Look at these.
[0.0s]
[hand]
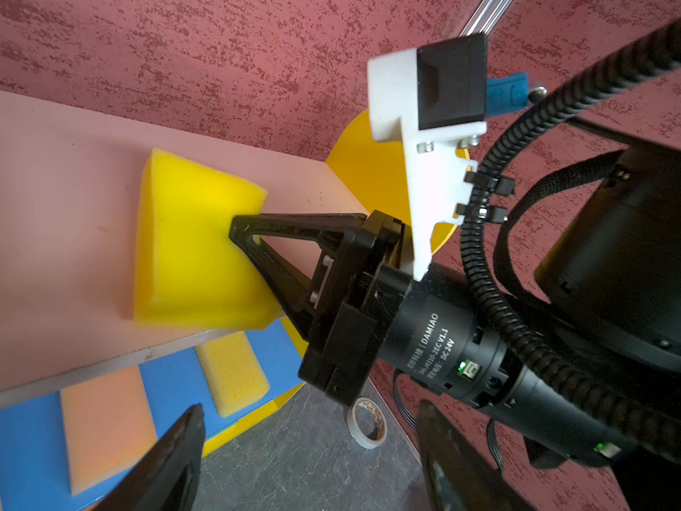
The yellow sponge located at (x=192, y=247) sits 14.7 centimetres from the camera.
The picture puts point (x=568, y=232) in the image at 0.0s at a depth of 13.0 centimetres.
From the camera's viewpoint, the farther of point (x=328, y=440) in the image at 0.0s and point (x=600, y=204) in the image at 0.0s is point (x=328, y=440) in the image at 0.0s.
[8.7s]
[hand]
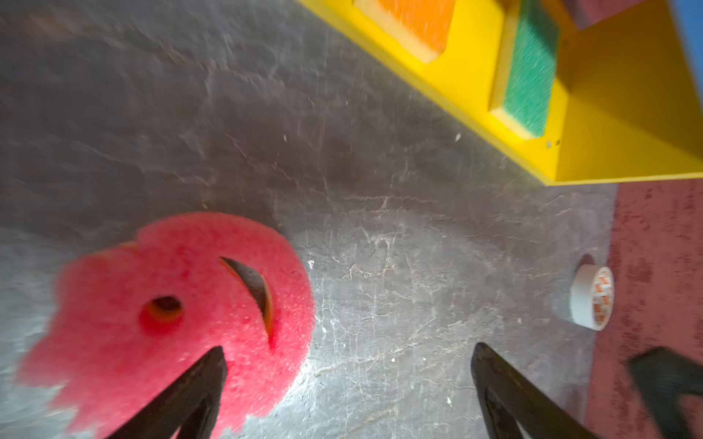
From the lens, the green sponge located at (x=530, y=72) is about 23.9 centimetres away.
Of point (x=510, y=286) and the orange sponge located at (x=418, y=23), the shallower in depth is the orange sponge located at (x=418, y=23).
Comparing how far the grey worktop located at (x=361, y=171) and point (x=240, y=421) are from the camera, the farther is the grey worktop located at (x=361, y=171).
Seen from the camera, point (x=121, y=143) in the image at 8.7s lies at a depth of 12.1 centimetres.
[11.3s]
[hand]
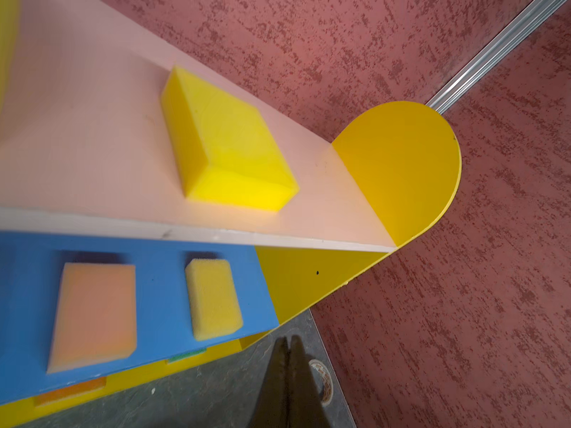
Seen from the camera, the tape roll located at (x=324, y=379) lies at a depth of 61.7 centimetres.
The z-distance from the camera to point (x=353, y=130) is 39.6 centimetres.
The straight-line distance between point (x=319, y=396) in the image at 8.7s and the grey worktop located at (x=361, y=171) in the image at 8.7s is 15.7 centimetres.
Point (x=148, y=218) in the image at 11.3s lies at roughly 10.9 centimetres from the camera.
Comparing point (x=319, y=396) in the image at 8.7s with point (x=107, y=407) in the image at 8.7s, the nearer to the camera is point (x=107, y=407) in the image at 8.7s.
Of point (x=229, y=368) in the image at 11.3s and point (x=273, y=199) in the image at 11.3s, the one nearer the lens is point (x=273, y=199) in the image at 11.3s.
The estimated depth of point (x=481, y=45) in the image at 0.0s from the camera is 11.1 centimetres.
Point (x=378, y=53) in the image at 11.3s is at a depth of 43.0 centimetres.
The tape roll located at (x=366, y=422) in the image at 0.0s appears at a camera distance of 66.6 centimetres.
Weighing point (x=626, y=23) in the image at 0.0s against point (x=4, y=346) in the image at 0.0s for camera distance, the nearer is point (x=4, y=346) in the image at 0.0s.
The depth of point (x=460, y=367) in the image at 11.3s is 52.4 centimetres.
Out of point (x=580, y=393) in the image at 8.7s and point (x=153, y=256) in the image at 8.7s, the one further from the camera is point (x=580, y=393) in the image at 8.7s.
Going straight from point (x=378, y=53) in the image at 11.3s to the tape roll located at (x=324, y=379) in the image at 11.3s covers 69.5 centimetres.
